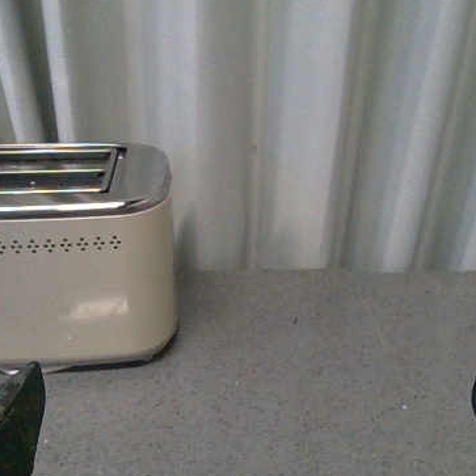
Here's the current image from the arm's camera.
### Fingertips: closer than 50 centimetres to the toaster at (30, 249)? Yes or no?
Yes.

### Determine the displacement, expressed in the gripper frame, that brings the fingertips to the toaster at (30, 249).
15.3 centimetres to the left / 13.8 centimetres down / 29.9 centimetres forward.

